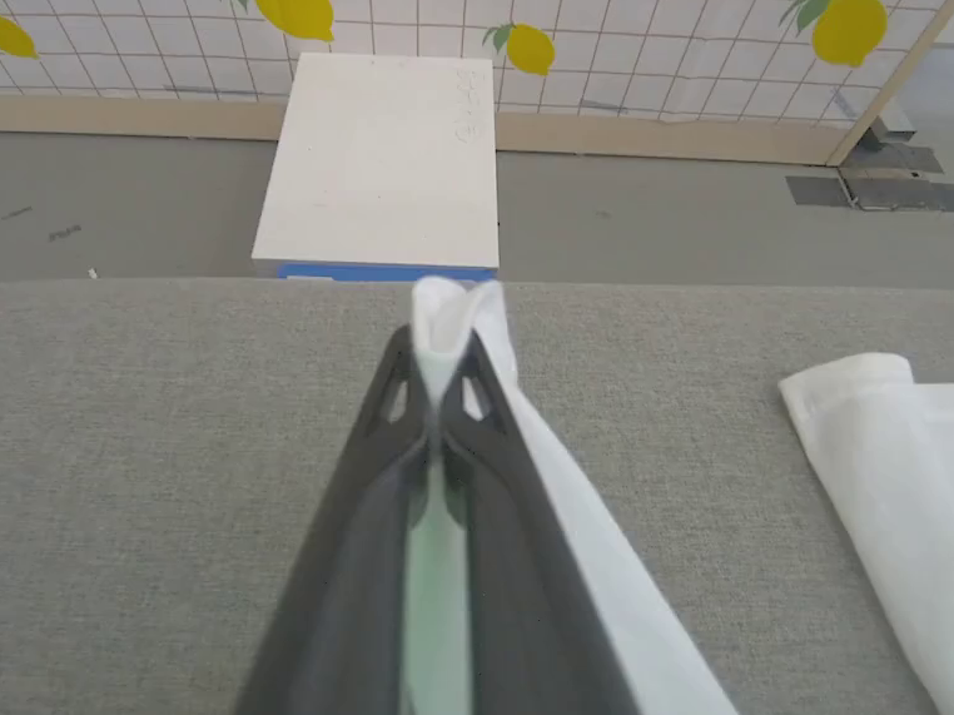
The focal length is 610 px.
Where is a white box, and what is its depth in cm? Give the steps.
Location: (381, 190)
Endpoints: (274, 163), (495, 171)
Span in pixels = √((495 − 274)² + (171 − 163)²) = 221 px
True span ≈ 22.1 cm
Depth = focal length × true span / span in pixels = 610 × 22.1 / 221 = 61.0 cm
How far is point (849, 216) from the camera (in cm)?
77.7
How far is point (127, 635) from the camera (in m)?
0.193
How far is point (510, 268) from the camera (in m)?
0.732
